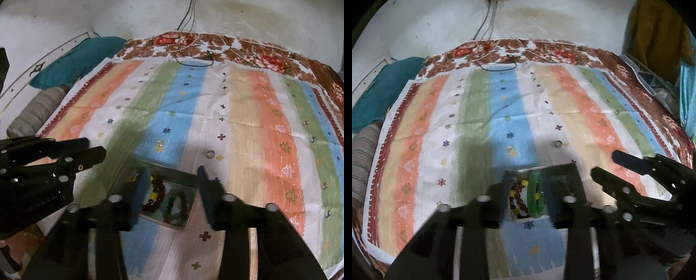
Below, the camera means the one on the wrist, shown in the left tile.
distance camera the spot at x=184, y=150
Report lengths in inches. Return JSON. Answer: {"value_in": 13.2}
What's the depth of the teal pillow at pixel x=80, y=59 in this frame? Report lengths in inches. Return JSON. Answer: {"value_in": 25.0}
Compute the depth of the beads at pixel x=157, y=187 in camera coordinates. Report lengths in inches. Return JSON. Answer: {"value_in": 11.0}
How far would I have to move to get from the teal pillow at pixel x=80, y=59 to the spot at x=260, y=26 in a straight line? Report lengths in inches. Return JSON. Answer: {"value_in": 43.9}
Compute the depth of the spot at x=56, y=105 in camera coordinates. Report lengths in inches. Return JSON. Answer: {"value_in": 20.6}
